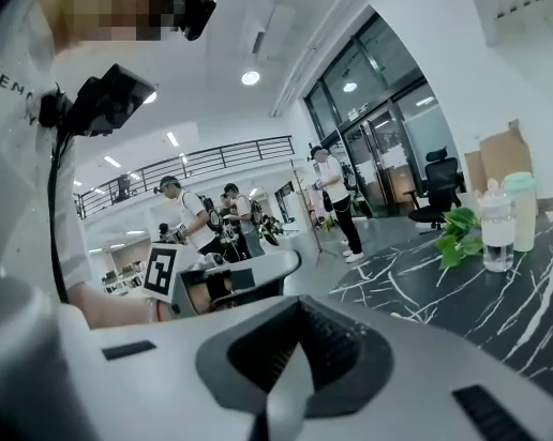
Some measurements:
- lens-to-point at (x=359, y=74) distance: 2.66 m
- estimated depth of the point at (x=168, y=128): 4.44 m
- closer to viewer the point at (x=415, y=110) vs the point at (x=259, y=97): the point at (x=415, y=110)
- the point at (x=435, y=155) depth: 1.39 m
